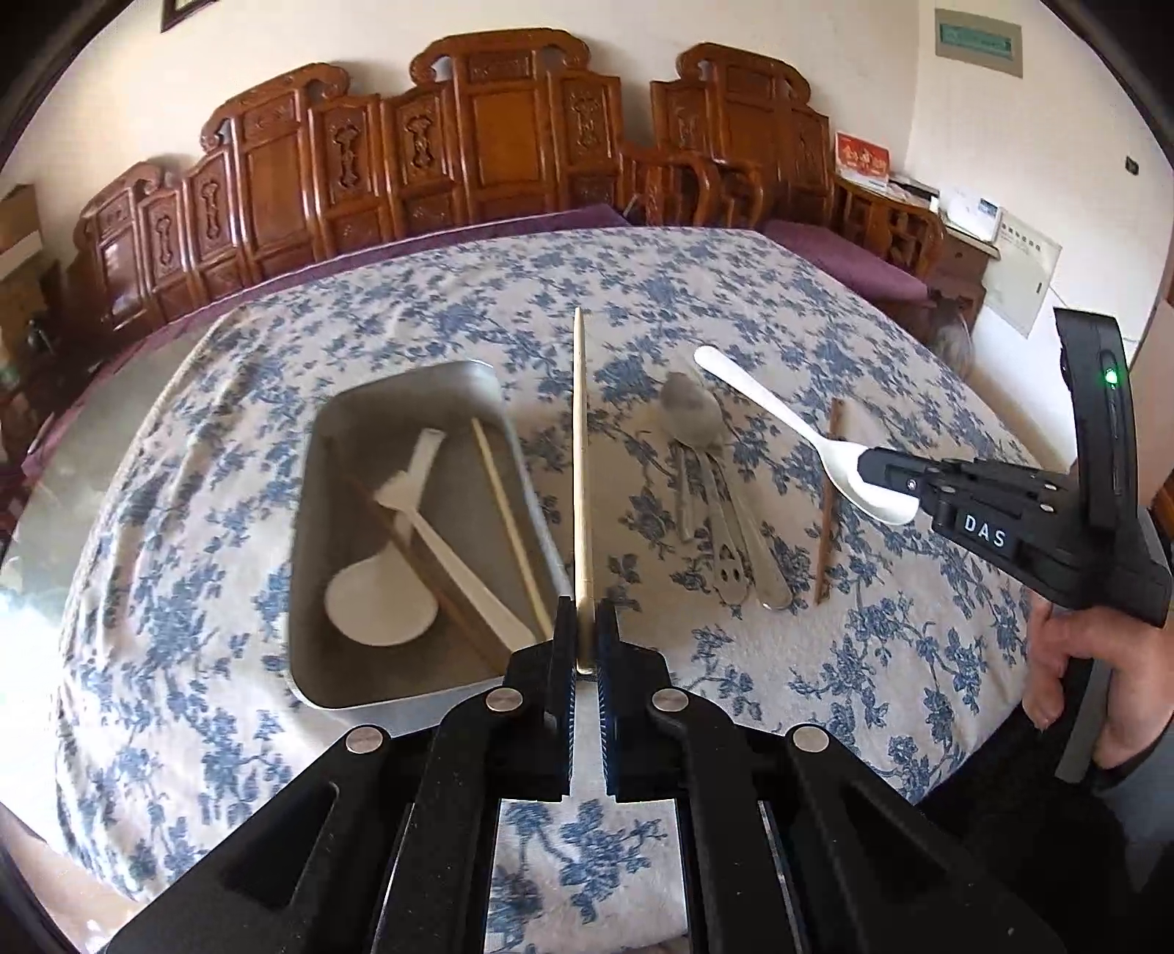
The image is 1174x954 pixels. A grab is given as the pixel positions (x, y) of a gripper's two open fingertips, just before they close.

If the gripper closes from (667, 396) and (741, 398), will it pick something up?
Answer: No

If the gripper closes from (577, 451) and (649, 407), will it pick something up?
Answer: No

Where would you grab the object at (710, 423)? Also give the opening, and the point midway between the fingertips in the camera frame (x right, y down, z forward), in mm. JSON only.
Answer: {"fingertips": [[630, 412], [745, 421]], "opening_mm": 85, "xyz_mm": [74, -60, 314]}

